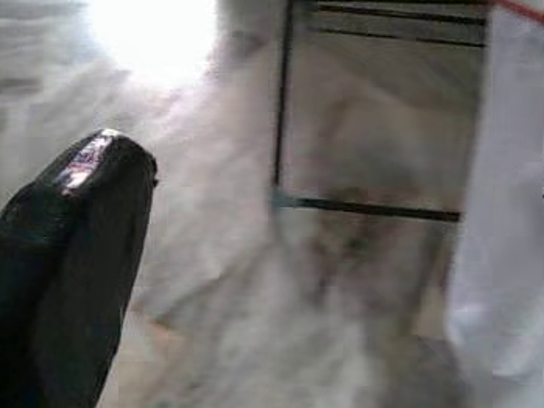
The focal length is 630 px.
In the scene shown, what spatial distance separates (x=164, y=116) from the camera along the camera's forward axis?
1226mm

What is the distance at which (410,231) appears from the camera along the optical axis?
102.5 cm

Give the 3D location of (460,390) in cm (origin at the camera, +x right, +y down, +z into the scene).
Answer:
(24.5, 24.0, 83.6)

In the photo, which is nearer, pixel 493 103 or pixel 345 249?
pixel 493 103

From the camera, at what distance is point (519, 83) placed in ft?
1.757

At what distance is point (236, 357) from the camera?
861mm

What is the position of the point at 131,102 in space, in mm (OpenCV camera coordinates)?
(-276, -203, 1257)

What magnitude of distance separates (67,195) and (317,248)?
0.925 meters

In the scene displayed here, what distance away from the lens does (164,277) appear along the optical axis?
95.0 cm

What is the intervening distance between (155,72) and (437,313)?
2.531ft

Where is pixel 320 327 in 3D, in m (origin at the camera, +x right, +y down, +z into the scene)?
(0.068, 0.171, 0.896)

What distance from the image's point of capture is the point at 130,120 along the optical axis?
1.211m

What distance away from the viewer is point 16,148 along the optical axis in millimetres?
1146

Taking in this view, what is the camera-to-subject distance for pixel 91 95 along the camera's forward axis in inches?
49.87

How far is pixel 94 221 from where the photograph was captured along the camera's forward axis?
0.076m

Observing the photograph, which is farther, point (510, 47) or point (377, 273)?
point (377, 273)

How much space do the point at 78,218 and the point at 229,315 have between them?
0.849 meters

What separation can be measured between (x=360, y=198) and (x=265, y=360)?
0.344 metres

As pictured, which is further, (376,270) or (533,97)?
(376,270)

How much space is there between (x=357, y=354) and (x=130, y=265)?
80.8 cm

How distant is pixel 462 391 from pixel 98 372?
2.706 feet
